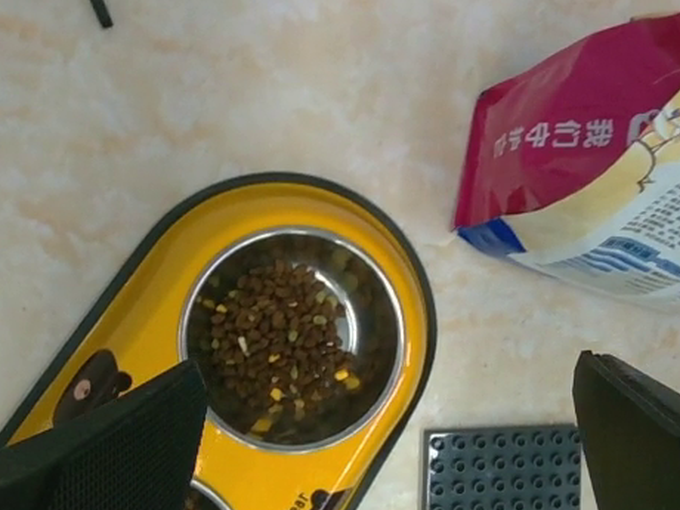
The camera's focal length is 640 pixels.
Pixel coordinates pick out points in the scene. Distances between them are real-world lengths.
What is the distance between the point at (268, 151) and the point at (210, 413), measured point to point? 0.177 metres
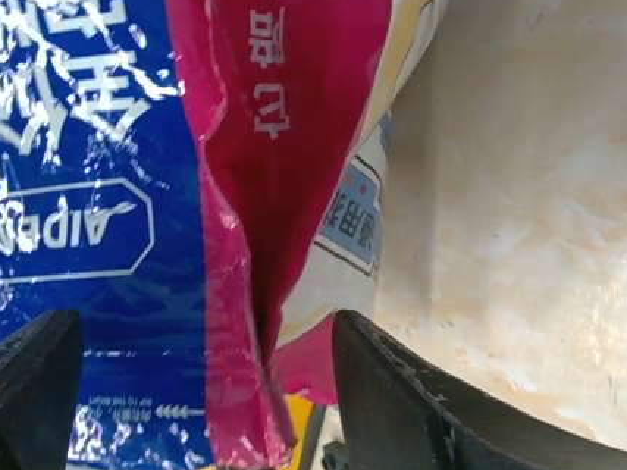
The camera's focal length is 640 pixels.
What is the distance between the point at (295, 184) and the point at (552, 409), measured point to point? 0.165 metres
